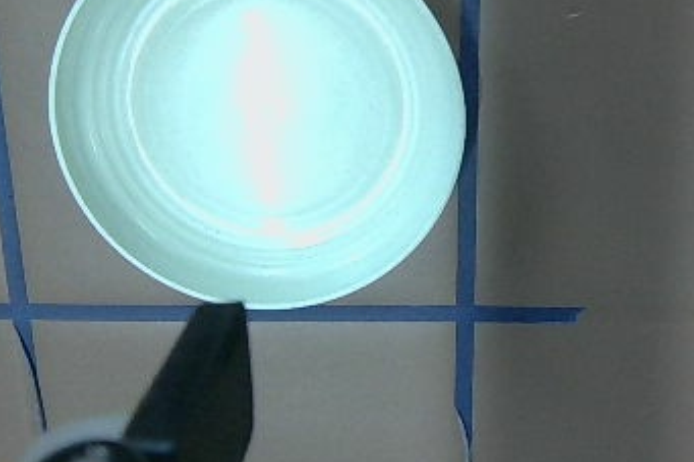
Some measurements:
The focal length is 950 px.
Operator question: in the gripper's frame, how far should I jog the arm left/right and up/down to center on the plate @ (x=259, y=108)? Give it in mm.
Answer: 119 millimeters to the left, 33 millimeters down
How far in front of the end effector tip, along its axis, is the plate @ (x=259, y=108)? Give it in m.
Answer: about 0.31 meters
